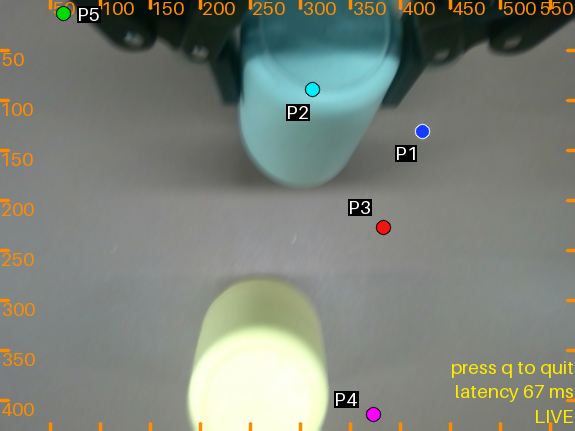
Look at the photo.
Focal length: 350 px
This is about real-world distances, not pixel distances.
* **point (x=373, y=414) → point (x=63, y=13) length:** 32.5 cm
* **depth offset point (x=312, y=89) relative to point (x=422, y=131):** -11.4 cm
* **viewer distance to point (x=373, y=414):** 22.0 cm
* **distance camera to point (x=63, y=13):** 22.1 cm
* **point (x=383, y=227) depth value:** 22.5 cm
